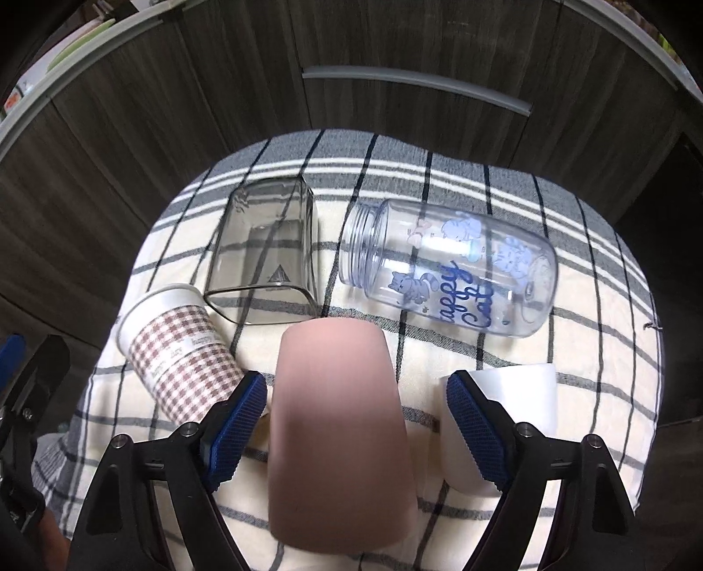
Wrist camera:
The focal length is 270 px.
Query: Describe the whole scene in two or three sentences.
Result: Several cups and containers lie on a cushion-like surface covered in cream and grey plaid cloth, in front of dark wood-grain cabinets. Among them are a checked paper cup, a smoky see-through container, a clear jar with blue cat drawings, a pink cup-like object and a white cup. Black gripper fingers with blue pads reach in from the bottom of the picture.
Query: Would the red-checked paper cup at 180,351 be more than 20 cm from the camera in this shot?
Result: no
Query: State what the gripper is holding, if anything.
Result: Nothing; it appears to be open
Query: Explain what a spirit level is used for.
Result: A spirit level is used to check whether a surface is perfectly horizontal or vertical.
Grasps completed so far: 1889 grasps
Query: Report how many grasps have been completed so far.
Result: 1889 grasps
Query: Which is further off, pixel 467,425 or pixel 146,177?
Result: pixel 146,177
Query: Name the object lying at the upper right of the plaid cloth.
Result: A clear jar with blue cat drawings
